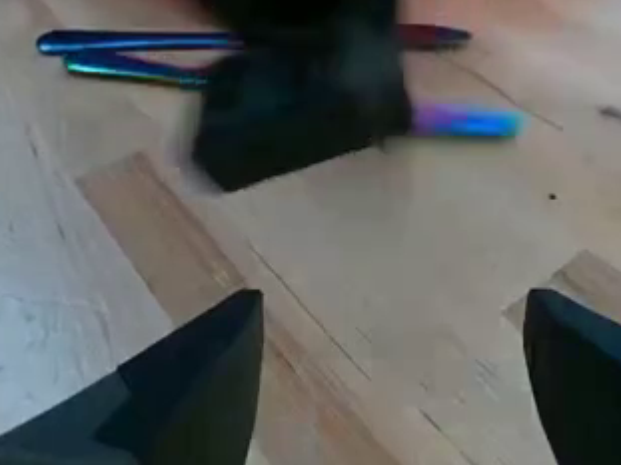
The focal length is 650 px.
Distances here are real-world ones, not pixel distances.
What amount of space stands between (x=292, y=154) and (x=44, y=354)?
116mm

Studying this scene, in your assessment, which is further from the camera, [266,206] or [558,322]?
[266,206]

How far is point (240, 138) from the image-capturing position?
0.533ft

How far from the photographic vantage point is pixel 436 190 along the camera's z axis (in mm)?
250

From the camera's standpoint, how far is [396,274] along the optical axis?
22.6 cm

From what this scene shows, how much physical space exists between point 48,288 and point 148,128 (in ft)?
0.30

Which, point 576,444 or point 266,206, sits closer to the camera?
point 576,444

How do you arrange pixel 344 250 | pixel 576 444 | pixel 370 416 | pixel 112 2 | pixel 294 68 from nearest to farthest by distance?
pixel 576 444
pixel 294 68
pixel 370 416
pixel 344 250
pixel 112 2

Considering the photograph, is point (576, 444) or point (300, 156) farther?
point (300, 156)

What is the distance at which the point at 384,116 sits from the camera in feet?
0.51

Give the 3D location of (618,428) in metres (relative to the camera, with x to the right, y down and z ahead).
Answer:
(0.037, 0.024, 0.077)

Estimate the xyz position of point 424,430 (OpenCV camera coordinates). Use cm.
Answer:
(3.3, 5.7, 18.7)

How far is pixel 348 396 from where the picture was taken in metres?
0.20

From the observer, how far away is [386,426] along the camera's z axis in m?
0.19

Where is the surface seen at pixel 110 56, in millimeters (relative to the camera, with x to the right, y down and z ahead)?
(-103, -91, 335)

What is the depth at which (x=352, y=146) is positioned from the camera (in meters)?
0.16

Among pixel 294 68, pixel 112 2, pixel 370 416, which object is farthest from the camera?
pixel 112 2

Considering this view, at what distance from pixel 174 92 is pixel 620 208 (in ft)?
0.67

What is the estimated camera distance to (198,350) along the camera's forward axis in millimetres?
81

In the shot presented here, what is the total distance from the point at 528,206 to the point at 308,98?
123mm

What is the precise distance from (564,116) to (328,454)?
177mm

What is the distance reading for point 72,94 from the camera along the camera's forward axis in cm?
31.8

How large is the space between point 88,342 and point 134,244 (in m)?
0.04
